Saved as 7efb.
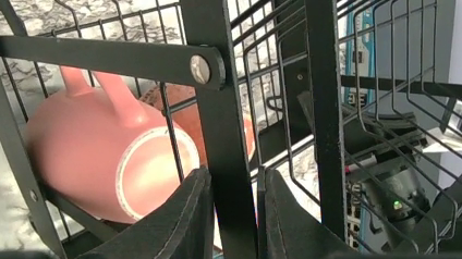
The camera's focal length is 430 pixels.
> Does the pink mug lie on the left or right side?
left
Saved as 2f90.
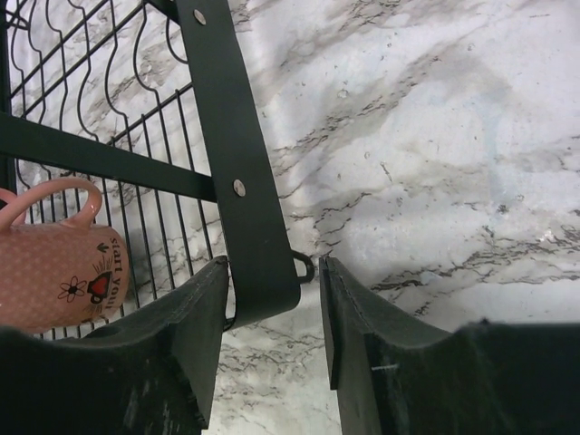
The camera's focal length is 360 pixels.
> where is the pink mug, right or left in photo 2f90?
left
